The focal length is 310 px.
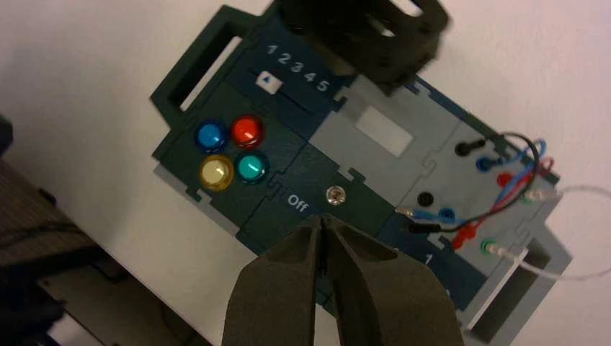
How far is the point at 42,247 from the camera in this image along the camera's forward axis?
49.2cm

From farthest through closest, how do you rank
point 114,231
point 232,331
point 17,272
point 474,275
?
point 17,272 → point 114,231 → point 474,275 → point 232,331

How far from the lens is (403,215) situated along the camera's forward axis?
0.890ft

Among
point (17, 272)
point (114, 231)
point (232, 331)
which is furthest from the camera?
point (17, 272)

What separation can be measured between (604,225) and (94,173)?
0.601 meters

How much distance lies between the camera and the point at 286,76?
0.932 feet

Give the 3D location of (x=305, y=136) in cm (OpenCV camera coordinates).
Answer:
(0.1, -3.1, 28.0)

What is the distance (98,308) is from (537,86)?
0.686m

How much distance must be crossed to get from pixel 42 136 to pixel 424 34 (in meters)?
0.454

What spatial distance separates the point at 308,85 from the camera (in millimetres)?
283

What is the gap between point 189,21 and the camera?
15.11 inches

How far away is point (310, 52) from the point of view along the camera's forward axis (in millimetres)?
285

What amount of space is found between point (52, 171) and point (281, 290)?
435 mm

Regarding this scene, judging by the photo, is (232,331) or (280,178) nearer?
(232,331)

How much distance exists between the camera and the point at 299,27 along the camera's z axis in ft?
0.585

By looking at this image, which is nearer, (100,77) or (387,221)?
(387,221)

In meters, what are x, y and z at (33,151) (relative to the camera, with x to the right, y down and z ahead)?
(-0.339, -0.024, 0.381)

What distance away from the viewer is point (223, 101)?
0.285 meters

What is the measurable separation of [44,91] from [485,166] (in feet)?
1.683

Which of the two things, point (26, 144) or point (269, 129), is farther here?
point (26, 144)

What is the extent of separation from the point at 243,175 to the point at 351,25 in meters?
0.158

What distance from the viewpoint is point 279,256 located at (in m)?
0.092

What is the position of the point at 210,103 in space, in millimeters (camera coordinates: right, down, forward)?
(-88, -63, 286)
